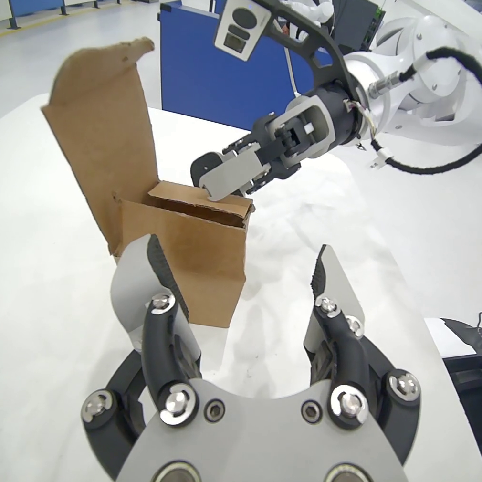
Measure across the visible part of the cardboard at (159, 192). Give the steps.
True size ~ 17.5 cm
Endpoints: (73, 54), (233, 310)
Size in the image = sqrt((233 - 73)**2 + (310 - 54)**2) = 302 px
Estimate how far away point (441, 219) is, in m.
2.08
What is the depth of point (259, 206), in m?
0.33
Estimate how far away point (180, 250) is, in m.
0.16
